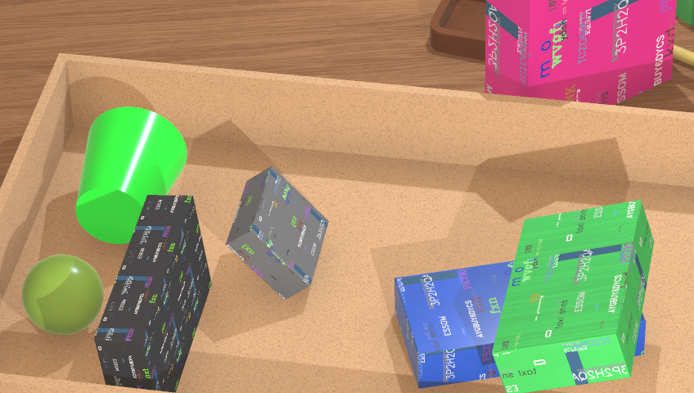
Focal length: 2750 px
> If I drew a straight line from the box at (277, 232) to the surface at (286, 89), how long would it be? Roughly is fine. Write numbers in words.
seventeen centimetres
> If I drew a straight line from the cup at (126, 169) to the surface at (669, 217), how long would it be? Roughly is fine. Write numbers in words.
forty-five centimetres
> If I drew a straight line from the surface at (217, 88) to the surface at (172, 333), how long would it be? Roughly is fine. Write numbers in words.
thirty centimetres
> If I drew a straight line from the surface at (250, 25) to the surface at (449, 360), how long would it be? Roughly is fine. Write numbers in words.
fifty-one centimetres
